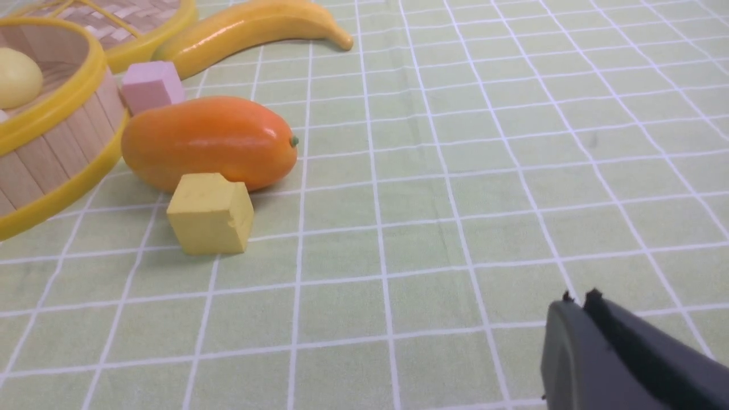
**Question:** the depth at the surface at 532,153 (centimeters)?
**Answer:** 35.4 cm

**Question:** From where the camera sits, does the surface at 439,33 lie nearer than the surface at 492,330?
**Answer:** no

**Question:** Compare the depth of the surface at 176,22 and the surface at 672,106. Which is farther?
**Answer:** the surface at 176,22

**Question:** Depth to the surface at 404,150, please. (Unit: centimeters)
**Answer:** 36.8 cm

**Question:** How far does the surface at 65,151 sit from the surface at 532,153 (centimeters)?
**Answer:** 30.8 cm

